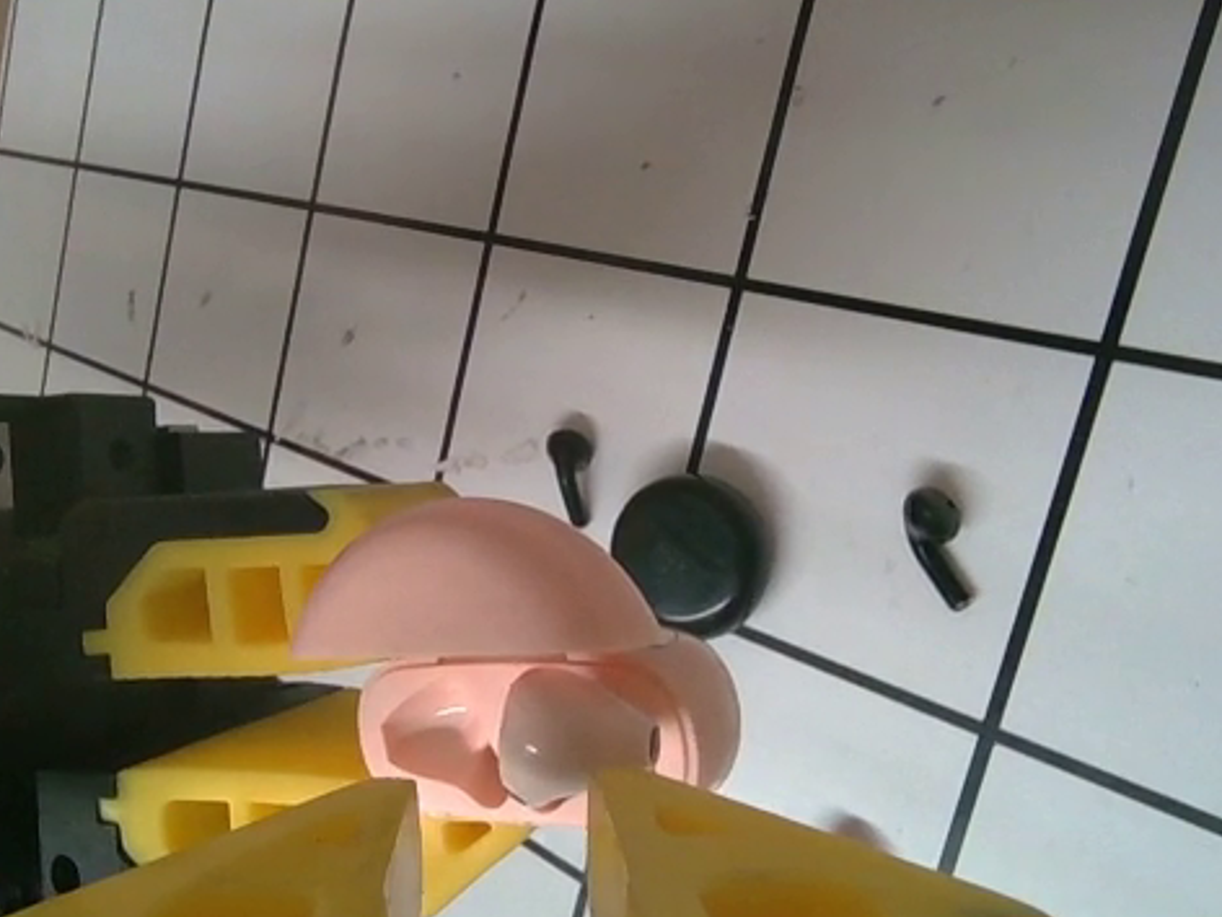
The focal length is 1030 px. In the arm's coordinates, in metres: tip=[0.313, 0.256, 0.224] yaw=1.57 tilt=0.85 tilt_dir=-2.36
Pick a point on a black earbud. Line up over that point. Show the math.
Black earbud: pixel (930, 514)
Going straight down, the gripper lands at: (671, 767)
Error right in the picture: about -0.019 m (measured in the arm's xy plane; from this camera angle, the point appears right of the landing spot)
Error up in the picture: about 0.033 m
Picture right, in the arm's axes = (cos(yaw), sin(yaw)) = (cos(1.57), sin(1.57)) = (0.001, 1.000)
Picture up, in the arm's axes = (-sin(yaw), cos(yaw)) = (-1.000, 0.001)
Move = error right * picture right + error up * picture up = -0.019 * (0.001, 1.000) + 0.033 * (-1.000, 0.001) = (-0.033, -0.019) m
Target = tip + move = (0.313, 0.256) + (-0.033, -0.019) = (0.280, 0.237) m
Distance to move = sqrt((-0.033)^2 + (-0.019)^2) = 0.038 m
Lined up before the move (within 0.02 m)? 0.038 >= 0.02, so no
